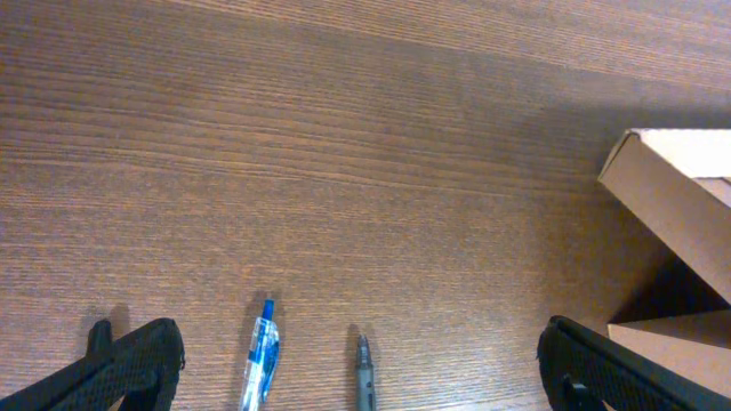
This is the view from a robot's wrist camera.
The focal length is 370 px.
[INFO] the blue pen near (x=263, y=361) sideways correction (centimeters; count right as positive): -5.6
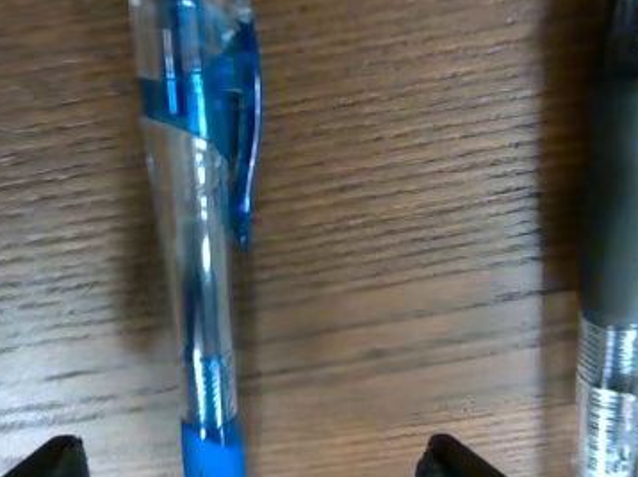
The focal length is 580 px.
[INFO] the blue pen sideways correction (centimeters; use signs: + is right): -0.8
